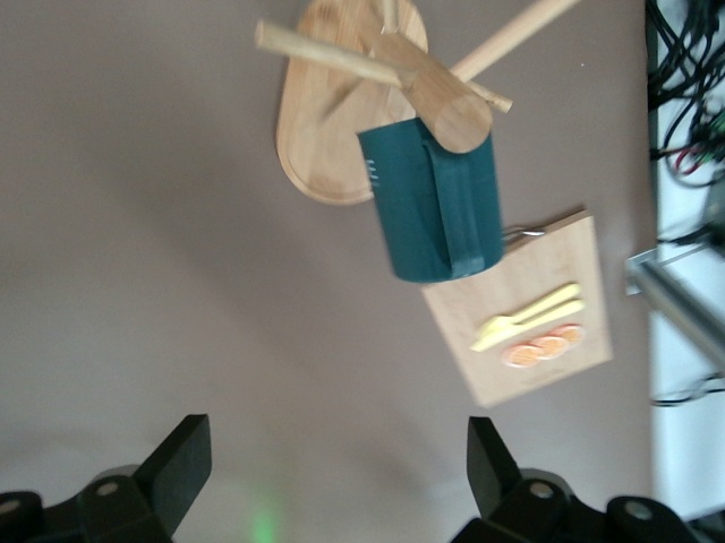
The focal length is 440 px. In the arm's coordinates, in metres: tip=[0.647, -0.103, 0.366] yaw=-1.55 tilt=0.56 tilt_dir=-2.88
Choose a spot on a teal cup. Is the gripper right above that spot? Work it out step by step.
Teal cup: pixel (436, 195)
Spot straight below the gripper: (300, 135)
Offset right in the image ≈ 0.057 m
Offset up in the image ≈ 0.058 m (measured parallel to the ground, though from here the point appears below the landing spot)
Image right, in the arm's axes = (cos(yaw), sin(yaw)) = (cos(-1.55), sin(-1.55)) = (0.021, -1.000)
Image up, in the arm's axes = (-sin(yaw), cos(yaw)) = (1.000, 0.021)
Move = offset right × image right + offset up × image up = 0.057 × (0.021, -1.000) + 0.058 × (1.000, 0.021) = (0.059, -0.056) m
New position = tip + move = (0.647, -0.103) + (0.059, -0.056) = (0.706, -0.159) m
Length of the move = √(0.059² + (-0.056)²) = 0.081 m
Lined up (within 0.02 m)? 0.081 ≥ 0.02, so no
